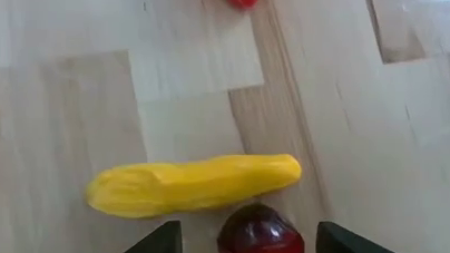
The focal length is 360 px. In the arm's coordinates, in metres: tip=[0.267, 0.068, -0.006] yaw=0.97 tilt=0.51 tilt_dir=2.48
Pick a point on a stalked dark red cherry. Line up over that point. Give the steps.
Stalked dark red cherry: pixel (262, 247)
Going straight down, the gripper lands at: (259, 236)
Gap right in the picture ≈ -0.001 m
Gap up in the picture ≈ -0.003 m
Picture right, in the arm's axes = (cos(yaw), sin(yaw)) = (cos(0.97), sin(0.97)) = (0.565, 0.825)
Picture up, in the arm's axes = (-sin(yaw), cos(yaw)) = (-0.825, 0.565)
Move = gap right × picture right + gap up × picture up = -0.001 × (0.565, 0.825) + (-0.003) × (-0.825, 0.565) = (0.002, -0.003) m
Target = tip + move = (0.267, 0.068) + (0.002, -0.003) = (0.269, 0.065) m
Distance to move = √(0.002² + (-0.003)²) = 0.004 m
Lined up already (within 0.02 m)? 0.004 < 0.02, so yes
